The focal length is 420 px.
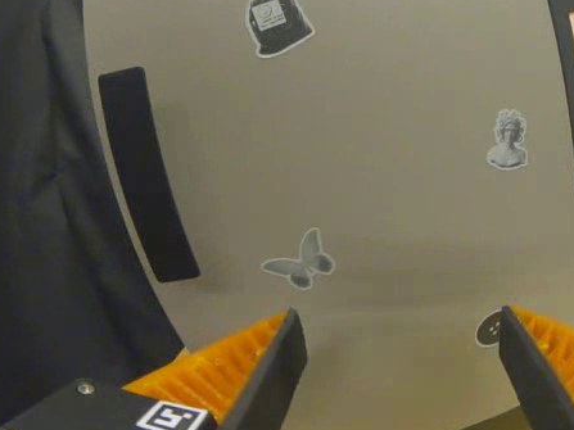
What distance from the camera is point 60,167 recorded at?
94.7 cm

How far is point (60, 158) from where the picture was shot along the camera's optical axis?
0.946 m

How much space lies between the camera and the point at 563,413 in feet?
0.265

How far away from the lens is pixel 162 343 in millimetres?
1011

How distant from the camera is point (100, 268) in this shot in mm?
989

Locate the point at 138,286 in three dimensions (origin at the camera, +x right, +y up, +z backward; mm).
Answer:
(-379, -215, -1001)

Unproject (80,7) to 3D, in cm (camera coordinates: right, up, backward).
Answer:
(-58.5, 55.4, -87.6)

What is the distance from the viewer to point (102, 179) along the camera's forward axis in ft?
3.137

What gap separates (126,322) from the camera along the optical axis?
101.2 cm

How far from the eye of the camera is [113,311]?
1010 millimetres

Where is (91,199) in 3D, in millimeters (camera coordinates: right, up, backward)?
(-487, 19, -966)

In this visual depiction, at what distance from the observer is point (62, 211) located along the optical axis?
94.8 centimetres
